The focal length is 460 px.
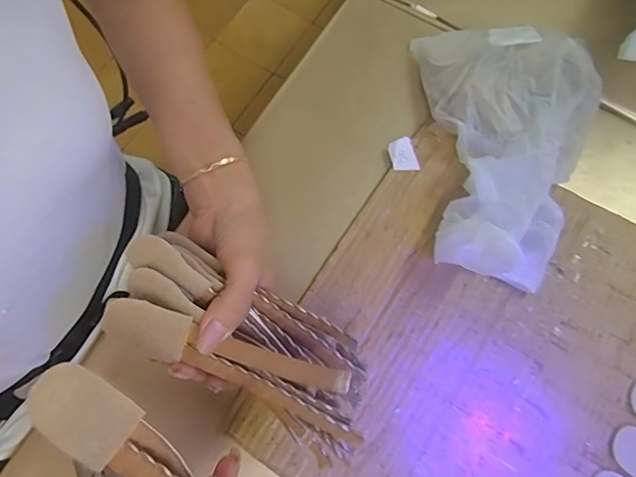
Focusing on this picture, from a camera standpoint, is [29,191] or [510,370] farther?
[510,370]

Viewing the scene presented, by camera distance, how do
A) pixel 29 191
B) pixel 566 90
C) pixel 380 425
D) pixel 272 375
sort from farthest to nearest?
pixel 566 90, pixel 380 425, pixel 272 375, pixel 29 191

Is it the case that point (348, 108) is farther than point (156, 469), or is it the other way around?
point (348, 108)

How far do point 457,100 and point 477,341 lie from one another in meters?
0.193

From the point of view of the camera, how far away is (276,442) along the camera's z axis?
1.072ft

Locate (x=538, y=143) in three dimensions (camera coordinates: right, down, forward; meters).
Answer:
(0.160, -0.069, 0.328)

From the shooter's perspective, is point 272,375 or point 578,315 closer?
point 272,375

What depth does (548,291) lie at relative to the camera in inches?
13.80

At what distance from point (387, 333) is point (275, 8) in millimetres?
1167

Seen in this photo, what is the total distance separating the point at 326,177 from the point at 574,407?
25.7 centimetres

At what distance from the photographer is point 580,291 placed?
0.350m

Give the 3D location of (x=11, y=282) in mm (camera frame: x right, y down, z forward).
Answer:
(-144, 21, 220)

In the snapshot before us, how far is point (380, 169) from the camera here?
0.386 metres

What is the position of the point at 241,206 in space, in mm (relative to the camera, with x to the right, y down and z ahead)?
(-51, -22, 310)

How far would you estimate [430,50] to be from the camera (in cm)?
40.0

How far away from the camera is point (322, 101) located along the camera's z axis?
0.409 metres

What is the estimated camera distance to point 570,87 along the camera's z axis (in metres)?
0.370

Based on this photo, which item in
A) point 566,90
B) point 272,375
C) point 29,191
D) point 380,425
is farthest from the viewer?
point 566,90

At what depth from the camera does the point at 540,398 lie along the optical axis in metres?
0.330

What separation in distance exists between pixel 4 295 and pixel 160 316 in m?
0.072

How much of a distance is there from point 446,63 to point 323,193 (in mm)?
152

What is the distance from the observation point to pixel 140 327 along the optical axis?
260mm

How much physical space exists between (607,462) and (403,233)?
0.216 metres
